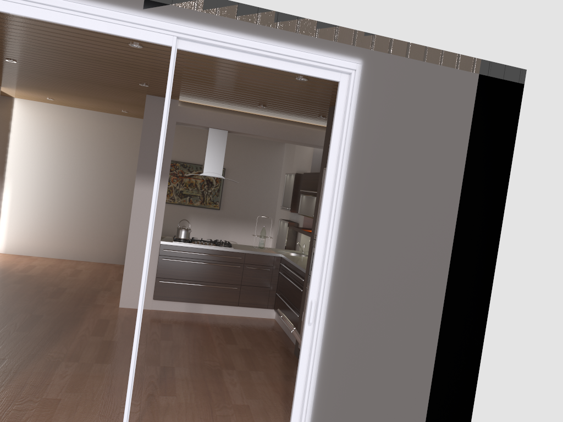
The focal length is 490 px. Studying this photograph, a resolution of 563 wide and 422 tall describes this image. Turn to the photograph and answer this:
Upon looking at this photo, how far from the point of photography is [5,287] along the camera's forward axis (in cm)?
635

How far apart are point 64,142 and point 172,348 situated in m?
5.23

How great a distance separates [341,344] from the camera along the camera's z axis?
10.4ft

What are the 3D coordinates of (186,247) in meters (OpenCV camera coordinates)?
(-1.21, 0.47, 6.24)

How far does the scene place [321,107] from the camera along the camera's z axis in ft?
17.5

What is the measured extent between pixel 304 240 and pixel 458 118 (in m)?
4.17

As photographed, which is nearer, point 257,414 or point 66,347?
point 257,414

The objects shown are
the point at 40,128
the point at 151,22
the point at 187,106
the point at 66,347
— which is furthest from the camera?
the point at 40,128

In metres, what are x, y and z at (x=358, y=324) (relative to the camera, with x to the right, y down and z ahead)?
(0.50, 0.74, 3.20)

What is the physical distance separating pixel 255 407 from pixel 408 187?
2127mm

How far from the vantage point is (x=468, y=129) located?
3289mm

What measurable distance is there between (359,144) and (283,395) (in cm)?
233

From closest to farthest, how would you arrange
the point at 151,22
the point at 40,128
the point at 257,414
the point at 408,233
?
the point at 151,22 → the point at 408,233 → the point at 257,414 → the point at 40,128

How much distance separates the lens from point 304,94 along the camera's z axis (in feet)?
15.5

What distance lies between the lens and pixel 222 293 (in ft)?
21.0

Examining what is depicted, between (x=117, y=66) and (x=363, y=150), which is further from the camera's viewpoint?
(x=117, y=66)

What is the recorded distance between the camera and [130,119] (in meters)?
8.83

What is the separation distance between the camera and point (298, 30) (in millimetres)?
2969

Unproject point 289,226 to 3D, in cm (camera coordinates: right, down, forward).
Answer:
(12, 23, 737)

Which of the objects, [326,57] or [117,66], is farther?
[117,66]

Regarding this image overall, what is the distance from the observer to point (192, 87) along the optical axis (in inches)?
204

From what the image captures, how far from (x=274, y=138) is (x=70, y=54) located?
9.34ft

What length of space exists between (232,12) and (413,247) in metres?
1.87
